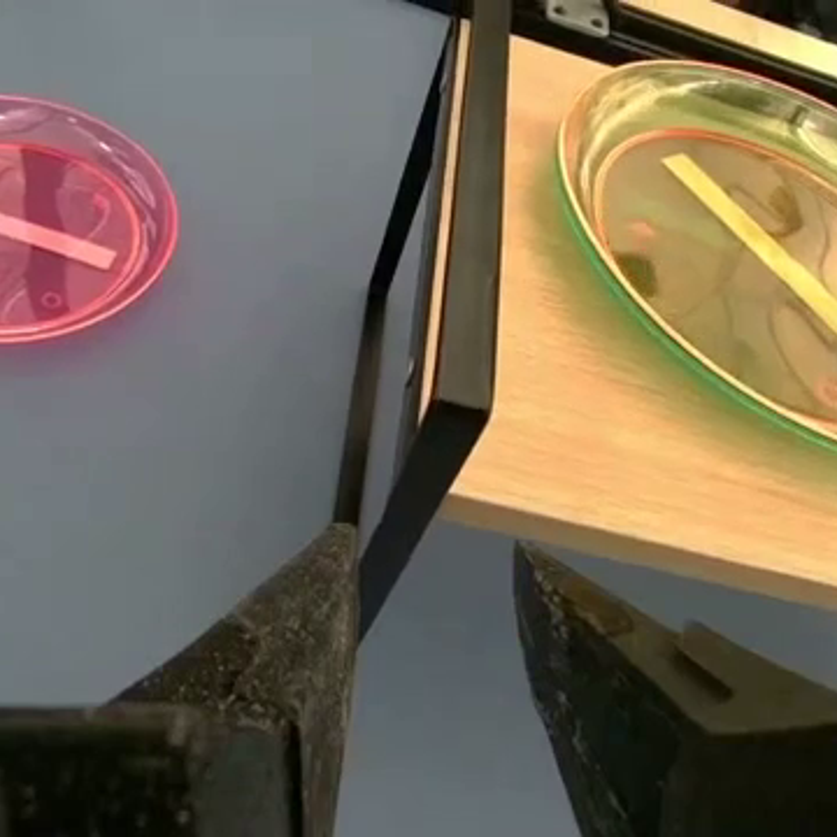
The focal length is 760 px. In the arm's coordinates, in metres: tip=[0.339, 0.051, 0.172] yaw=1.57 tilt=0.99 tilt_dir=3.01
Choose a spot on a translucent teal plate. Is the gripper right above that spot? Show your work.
Translucent teal plate: at (791, 247)
Going straight down, the gripper lands at: (280, 779)
Error right in the image ≈ 0.136 m
Error up in the image ≈ 0.133 m
Image right, in the arm's axes = (cos(yaw), sin(yaw)) = (cos(1.57), sin(1.57)) = (0.001, 1.000)
Image up, in the arm's axes = (-sin(yaw), cos(yaw)) = (-1.000, 0.001)
Move = error right × image right + error up × image up = 0.136 × (0.001, 1.000) + 0.133 × (-1.000, 0.001) = (-0.133, 0.136) m
New position = tip + move = (0.339, 0.051) + (-0.133, 0.136) = (0.206, 0.187) m
Distance to move = √((-0.133)² + 0.136²) = 0.190 m
Lined up (within 0.02 m)? 0.190 ≥ 0.02, so no
